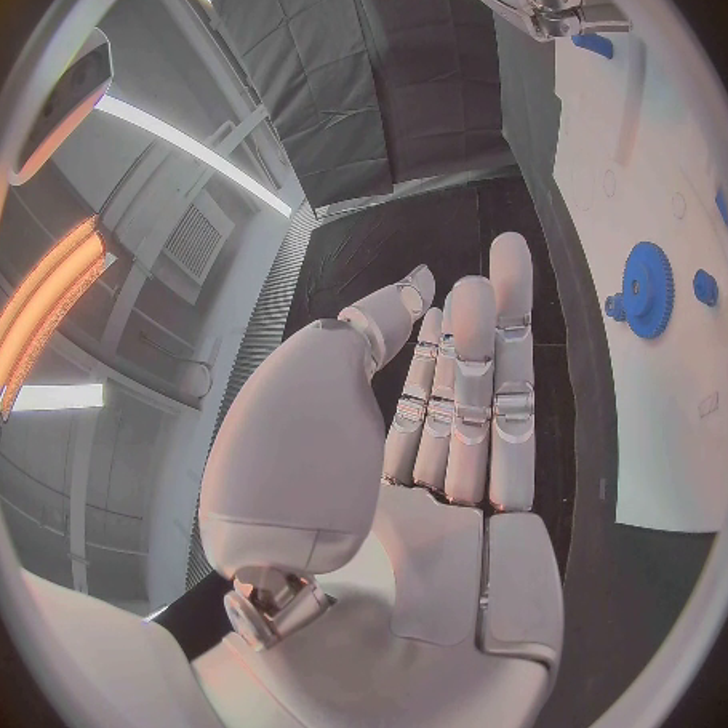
From where the camera sits, does the point at (397,244) lie nearer than the point at (255,309)?
Options: No | Yes
-> Yes
Which object lies further away from the lens, the point at (485,221) or the point at (272,269)?
Options: the point at (485,221) | the point at (272,269)
-> the point at (272,269)
What's the straight distance from the point at (552,461) over to the point at (258,328)?
Options: 2.49 m | 4.04 m | 1.54 m | 0.95 m
-> 1.54 m
The point at (552,461) — depth?
Options: 1.57 m | 0.26 m | 0.86 m | 0.47 m
-> 0.47 m
From the camera's point of view, is the point at (237,253) or the point at (258,328) farther away?
Options: the point at (258,328) | the point at (237,253)
-> the point at (237,253)
how far apart the point at (485,221) and the point at (237,253)
Options: 0.90 m | 1.91 m
-> 1.91 m
